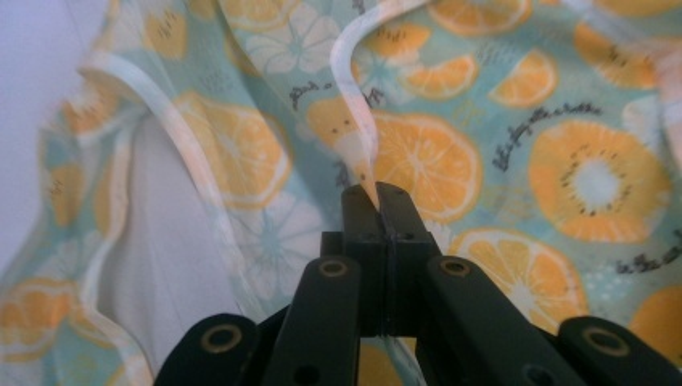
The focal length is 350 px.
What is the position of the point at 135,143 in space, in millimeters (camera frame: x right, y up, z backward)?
(-88, 21, -150)

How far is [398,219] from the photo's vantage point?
0.288 ft

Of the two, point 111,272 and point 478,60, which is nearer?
point 111,272

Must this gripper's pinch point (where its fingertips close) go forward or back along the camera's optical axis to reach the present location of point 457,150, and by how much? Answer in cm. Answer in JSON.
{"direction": "forward", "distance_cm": 2.4}

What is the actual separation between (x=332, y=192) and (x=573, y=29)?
132 millimetres

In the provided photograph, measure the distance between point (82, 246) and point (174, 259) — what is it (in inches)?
1.62

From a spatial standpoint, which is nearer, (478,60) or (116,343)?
(116,343)

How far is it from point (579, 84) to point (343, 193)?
0.363 ft

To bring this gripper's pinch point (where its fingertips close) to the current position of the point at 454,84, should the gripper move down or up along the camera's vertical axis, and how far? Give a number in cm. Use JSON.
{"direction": "up", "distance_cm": 5.2}

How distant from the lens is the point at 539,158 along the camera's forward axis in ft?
0.429

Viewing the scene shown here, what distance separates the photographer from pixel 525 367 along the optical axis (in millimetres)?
47

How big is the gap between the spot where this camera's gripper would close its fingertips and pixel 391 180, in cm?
2.2

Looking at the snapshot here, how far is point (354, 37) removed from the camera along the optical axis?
0.489 ft

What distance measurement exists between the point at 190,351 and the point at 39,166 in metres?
0.153

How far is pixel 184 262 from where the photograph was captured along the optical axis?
0.128m

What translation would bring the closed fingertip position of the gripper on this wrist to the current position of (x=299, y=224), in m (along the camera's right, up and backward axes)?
(-0.022, -0.004, -0.002)

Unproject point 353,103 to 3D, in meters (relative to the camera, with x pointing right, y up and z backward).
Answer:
(0.005, 0.032, -0.126)

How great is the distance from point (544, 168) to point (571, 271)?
38 mm

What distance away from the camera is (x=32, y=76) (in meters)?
0.178

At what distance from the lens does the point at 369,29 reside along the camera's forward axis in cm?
15.5

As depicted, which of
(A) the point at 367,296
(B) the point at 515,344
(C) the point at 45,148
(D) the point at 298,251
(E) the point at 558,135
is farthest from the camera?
(C) the point at 45,148

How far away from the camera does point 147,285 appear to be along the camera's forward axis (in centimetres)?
12.6

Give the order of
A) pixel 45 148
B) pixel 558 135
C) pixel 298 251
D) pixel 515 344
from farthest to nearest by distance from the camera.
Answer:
pixel 45 148, pixel 558 135, pixel 298 251, pixel 515 344

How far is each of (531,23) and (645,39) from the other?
4.5cm

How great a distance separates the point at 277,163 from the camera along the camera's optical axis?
13.0 cm

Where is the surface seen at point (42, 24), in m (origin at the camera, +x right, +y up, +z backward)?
(-0.165, 0.093, -0.193)
